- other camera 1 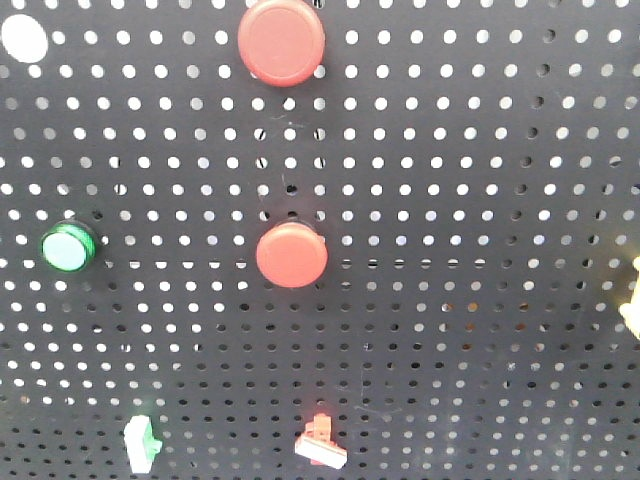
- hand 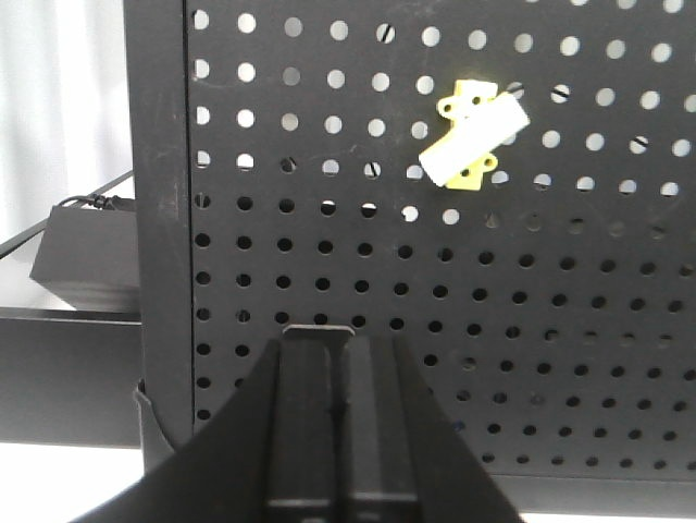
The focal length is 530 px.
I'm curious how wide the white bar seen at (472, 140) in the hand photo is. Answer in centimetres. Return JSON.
{"estimate_cm": 1.4}
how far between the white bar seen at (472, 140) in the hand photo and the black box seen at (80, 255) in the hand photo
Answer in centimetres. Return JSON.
{"estimate_cm": 18.6}
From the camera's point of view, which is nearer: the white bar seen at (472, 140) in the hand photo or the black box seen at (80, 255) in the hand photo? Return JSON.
{"estimate": "white bar"}
